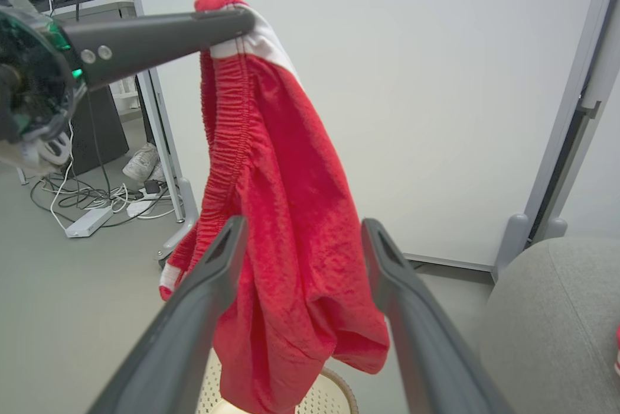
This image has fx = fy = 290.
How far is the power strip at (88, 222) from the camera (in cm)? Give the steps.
Actual size ~ 21.0 cm
Endpoints: (70, 238), (110, 206)
Size in the image = sqrt((110 - 70)**2 + (238 - 206)**2) = 51 px
Distance = focal length * actual size / size in the image = 290 * 21.0 / 51 = 119.4 cm
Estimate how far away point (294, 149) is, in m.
0.15
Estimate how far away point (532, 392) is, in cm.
30.3
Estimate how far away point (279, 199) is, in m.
0.15
